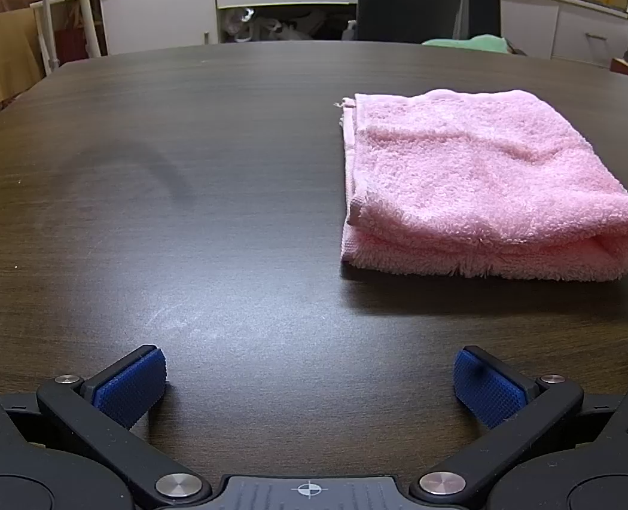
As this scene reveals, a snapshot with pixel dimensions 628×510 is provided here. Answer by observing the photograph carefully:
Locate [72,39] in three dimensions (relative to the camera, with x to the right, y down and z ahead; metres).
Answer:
(-0.922, -0.815, 1.366)

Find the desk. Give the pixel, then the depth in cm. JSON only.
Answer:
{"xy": [182, 214], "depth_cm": 22.5}

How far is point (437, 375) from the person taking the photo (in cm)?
15.0

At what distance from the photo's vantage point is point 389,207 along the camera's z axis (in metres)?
0.177

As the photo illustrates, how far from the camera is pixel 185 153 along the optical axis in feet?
0.915

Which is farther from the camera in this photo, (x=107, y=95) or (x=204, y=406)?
(x=107, y=95)

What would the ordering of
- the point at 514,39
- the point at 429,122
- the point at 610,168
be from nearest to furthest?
the point at 429,122 < the point at 610,168 < the point at 514,39

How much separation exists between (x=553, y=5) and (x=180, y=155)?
66.43 inches

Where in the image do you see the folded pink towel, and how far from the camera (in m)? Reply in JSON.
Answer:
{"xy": [487, 190], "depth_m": 0.197}

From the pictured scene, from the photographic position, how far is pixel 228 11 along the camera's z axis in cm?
135.2

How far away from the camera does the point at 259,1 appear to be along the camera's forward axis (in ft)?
4.369

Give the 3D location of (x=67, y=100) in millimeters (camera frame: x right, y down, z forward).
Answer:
(-252, -157, 384)

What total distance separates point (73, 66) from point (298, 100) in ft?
1.198

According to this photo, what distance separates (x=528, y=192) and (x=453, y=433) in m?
0.124

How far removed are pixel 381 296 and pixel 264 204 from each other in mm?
86

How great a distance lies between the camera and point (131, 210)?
0.749 ft

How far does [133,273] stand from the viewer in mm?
190

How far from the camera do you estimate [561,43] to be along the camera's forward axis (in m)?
1.405

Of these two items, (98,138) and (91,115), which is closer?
(98,138)
